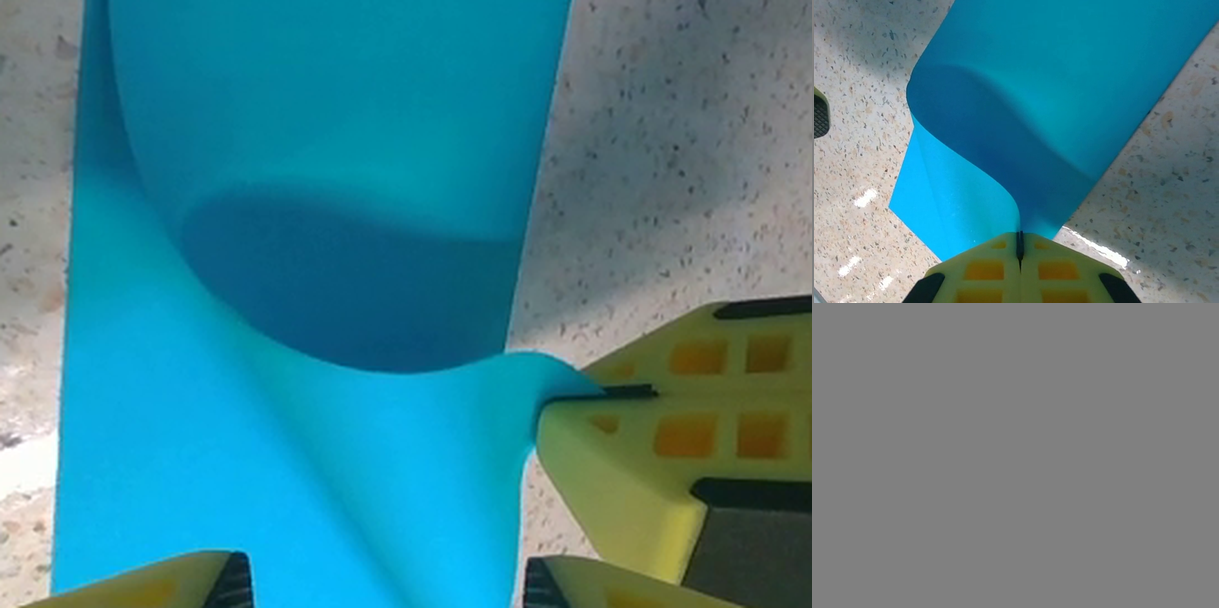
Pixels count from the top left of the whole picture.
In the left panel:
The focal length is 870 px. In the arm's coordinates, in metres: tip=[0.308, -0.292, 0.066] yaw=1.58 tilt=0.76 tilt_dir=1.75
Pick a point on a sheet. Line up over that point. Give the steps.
Sheet: at (332, 78)
Spot straight below the gripper: (140, 407)
Gap right in the image ≈ 0.037 m
Gap up in the image ≈ 0.046 m
Image right, in the arm's axes = (cos(yaw), sin(yaw)) = (cos(1.58), sin(1.58)) = (-0.009, 1.000)
Image up, in the arm's axes = (-sin(yaw), cos(yaw)) = (-1.000, -0.009)
Move = gap right × image right + gap up × image up = 0.037 × (-0.009, 1.000) + 0.046 × (-1.000, -0.009) = (-0.046, 0.037) m
Goal = tip + move = (0.308, -0.292) + (-0.046, 0.037) = (0.262, -0.255) m
Distance to move = √((-0.046)² + 0.037²) = 0.059 m
Lined up before the move (within 0.02 m)? 0.059 ≥ 0.02, so no
